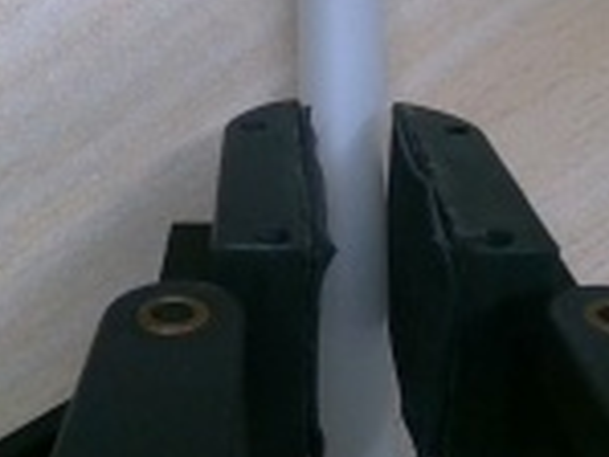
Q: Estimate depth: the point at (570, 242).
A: The point at (570, 242) sits about 11.8 cm away.
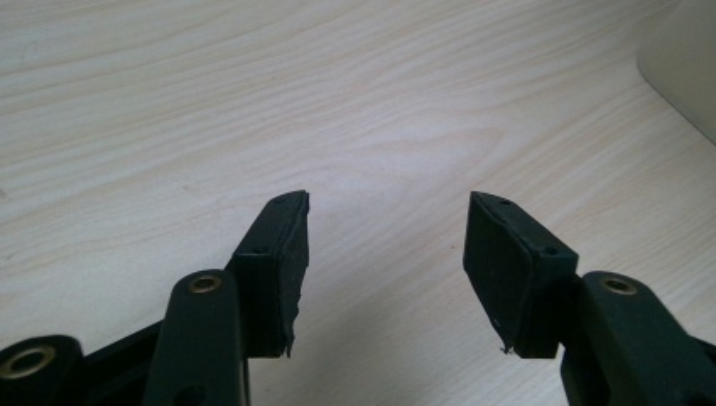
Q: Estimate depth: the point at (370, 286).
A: The point at (370, 286) sits about 14.1 cm away.
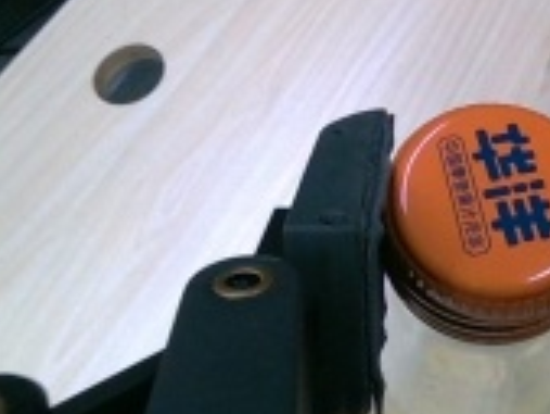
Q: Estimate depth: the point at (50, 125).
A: The point at (50, 125) sits about 50.2 cm away.
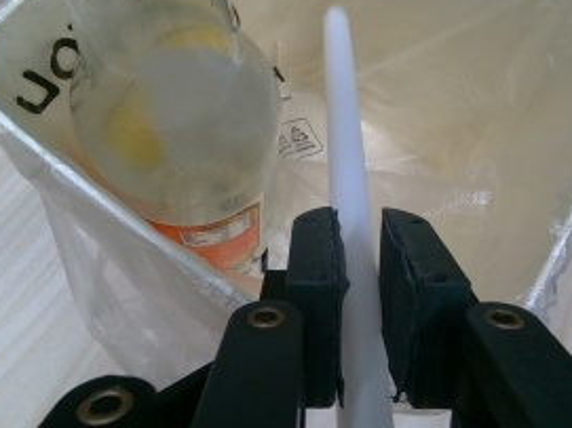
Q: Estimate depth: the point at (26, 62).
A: The point at (26, 62) sits about 13.5 cm away.
